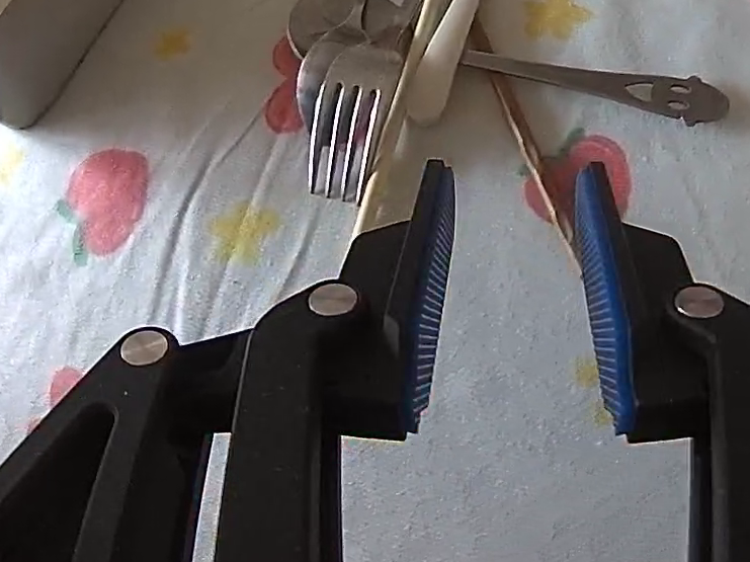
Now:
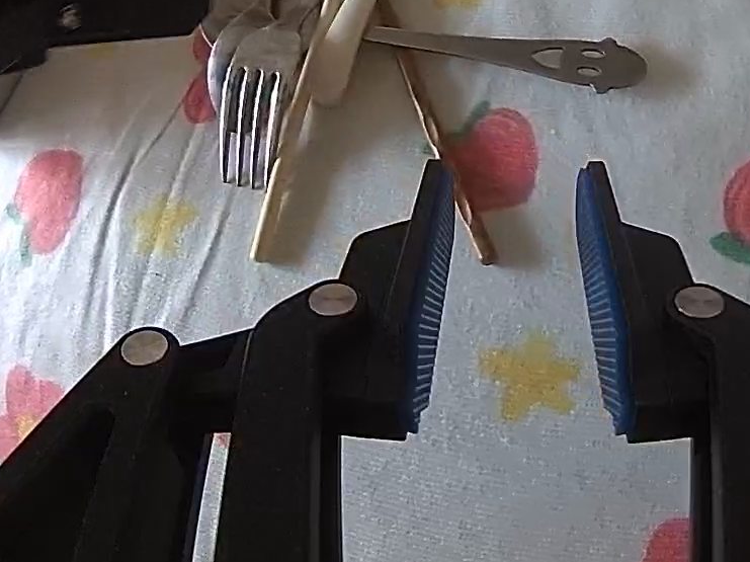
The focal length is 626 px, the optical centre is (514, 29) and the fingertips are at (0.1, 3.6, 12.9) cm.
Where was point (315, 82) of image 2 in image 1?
[411, 101]
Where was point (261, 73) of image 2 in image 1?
[360, 89]
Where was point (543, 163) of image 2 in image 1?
[635, 187]
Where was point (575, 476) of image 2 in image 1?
[663, 476]
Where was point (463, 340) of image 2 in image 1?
[561, 349]
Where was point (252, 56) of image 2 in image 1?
[348, 72]
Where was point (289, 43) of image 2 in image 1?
[387, 61]
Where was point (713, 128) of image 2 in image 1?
out of view
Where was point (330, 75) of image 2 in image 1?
[427, 95]
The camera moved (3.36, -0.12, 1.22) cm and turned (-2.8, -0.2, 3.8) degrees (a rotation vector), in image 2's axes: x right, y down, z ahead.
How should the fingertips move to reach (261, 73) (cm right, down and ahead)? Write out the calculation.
In image 1: (360, 89)
Lens distortion: too large to triangulate
Estimated depth: about 19.7 cm
Right of the camera: about -8.5 cm
Down from the camera: about 1.5 cm
From the fingertips = (right, down, depth) - fingertips = (-8.5, 1.5, 19.7) - (0.1, 3.6, 12.9) = (-8.6, -2.1, 6.8) cm
Is that point where the fingertips would close? no
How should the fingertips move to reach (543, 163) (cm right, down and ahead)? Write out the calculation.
In image 1: (635, 187)
Lens distortion: small
Corrected for the turn = (635, 187) rotated by (2.8, 0.2, -3.8) degrees = (645, 147)
Shift in x = 645 - 543 = 102 px
Pixels from centre = 645 - 514 = 131 px
Depth = (focal length * move right - pixels from centre * move ahead) / shift = (626 * 3.36 - 131 * 1.22) / 102 = (2103.36 - 159.82) / 102 = 1943.54 / 102 = 19.1 cm
Right of the camera = (x - centre x) * depth / focal length = (543 - 514) * 19.1 / 626 = 0.9 cm
Down from the camera = (y - centre y) * depth / focal length = (163 - 29) * 19.1 / 626 = 4.1 cm
From the fingertips = (right, down, depth) - fingertips = (0.9, 4.1, 19.1) - (0.1, 3.6, 12.9) = (0.8, 0.5, 6.2) cm
Is that point where the fingertips would close? no
